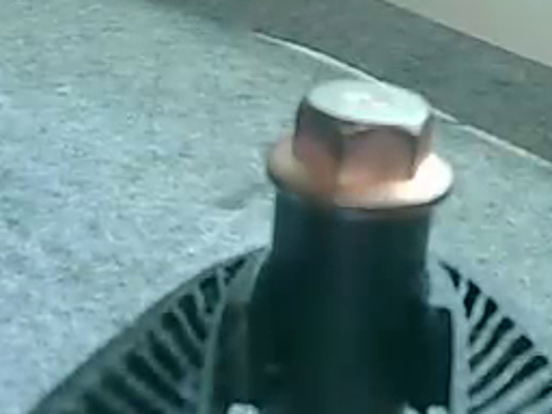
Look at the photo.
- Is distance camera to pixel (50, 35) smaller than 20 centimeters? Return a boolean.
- False
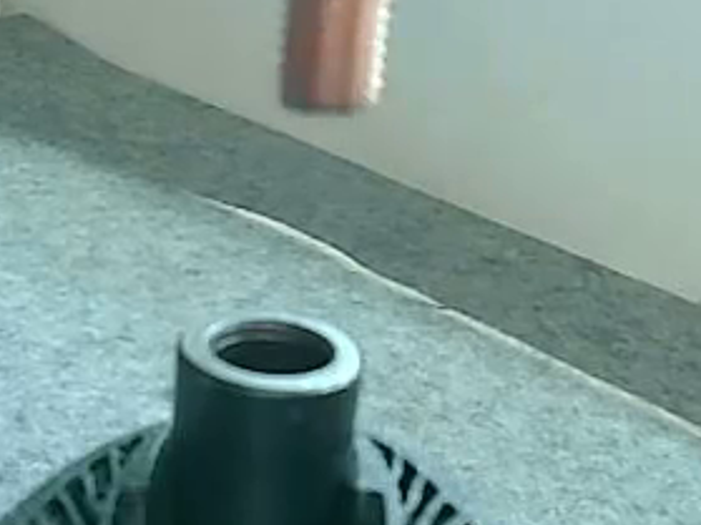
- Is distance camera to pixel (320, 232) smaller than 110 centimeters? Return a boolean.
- True
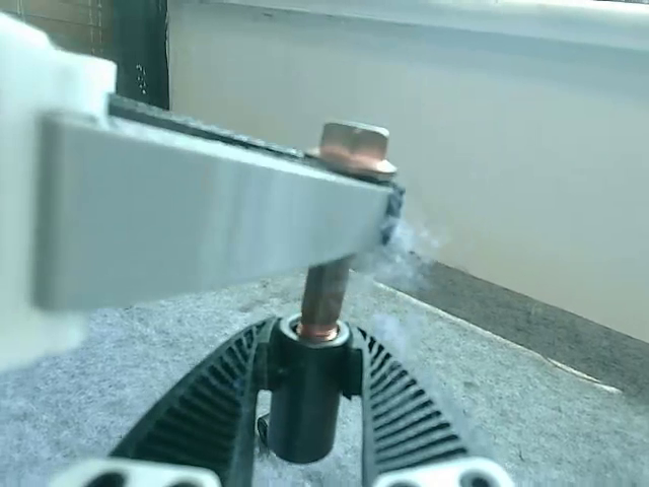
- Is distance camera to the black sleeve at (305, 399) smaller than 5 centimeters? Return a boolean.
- False
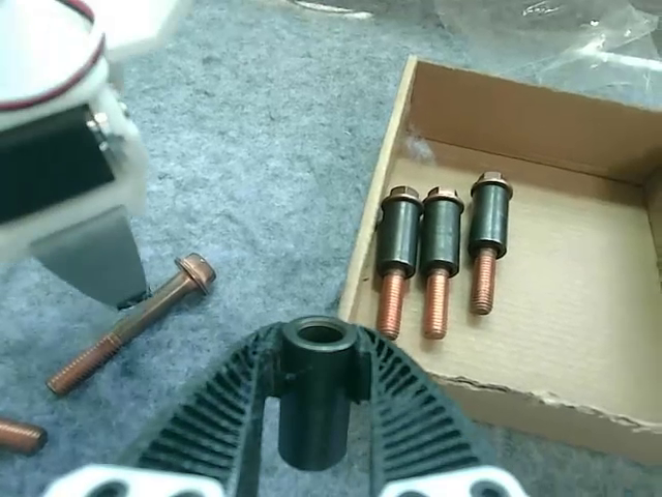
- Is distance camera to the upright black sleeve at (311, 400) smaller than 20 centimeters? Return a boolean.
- True
